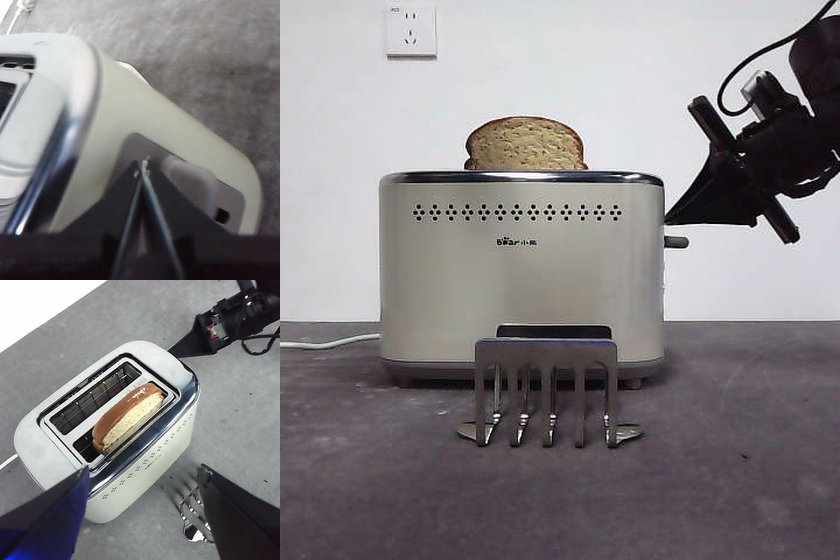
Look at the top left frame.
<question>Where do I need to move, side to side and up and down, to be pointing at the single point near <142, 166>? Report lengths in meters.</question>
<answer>0.001m to the left; 0.006m up</answer>
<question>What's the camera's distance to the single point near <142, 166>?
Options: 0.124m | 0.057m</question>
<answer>0.124m</answer>
